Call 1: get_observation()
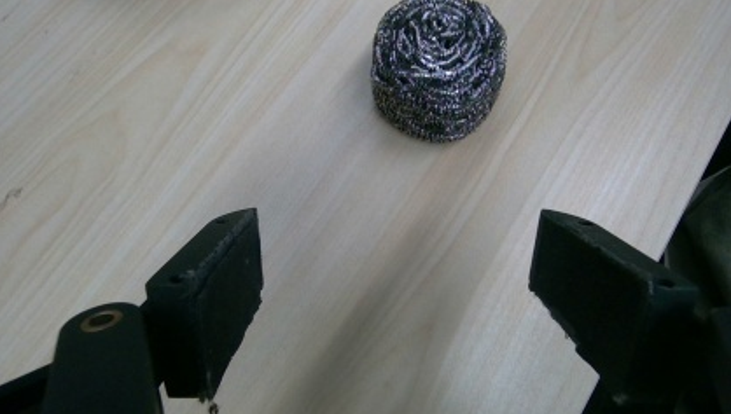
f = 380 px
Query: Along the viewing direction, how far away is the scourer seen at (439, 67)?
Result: 5.8 inches
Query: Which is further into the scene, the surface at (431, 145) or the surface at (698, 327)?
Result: the surface at (431, 145)
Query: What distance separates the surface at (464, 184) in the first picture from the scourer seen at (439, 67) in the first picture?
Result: 2.2 inches
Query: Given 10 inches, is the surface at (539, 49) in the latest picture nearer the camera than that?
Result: yes
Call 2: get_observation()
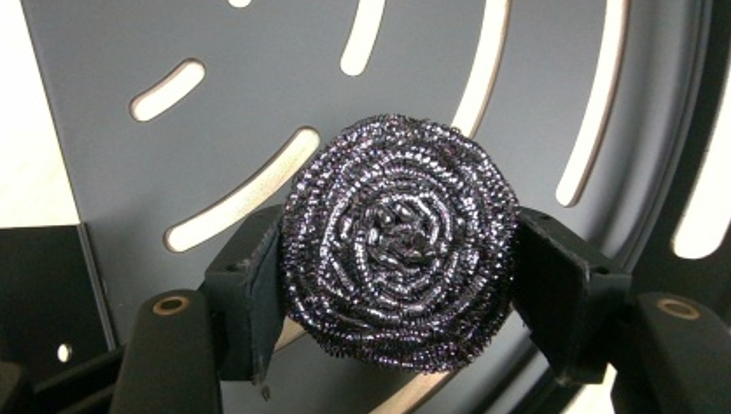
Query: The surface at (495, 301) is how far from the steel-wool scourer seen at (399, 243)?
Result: 1.0 inches
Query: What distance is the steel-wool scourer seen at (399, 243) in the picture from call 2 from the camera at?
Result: 3.3 inches
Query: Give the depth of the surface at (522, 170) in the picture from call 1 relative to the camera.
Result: 6.9 inches
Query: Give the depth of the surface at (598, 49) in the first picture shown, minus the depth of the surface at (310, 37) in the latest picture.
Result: 2.8 inches
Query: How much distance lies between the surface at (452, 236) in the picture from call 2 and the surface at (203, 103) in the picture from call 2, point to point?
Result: 3.4 inches
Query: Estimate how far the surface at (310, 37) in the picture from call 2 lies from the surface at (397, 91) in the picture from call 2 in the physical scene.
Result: 1.3 inches
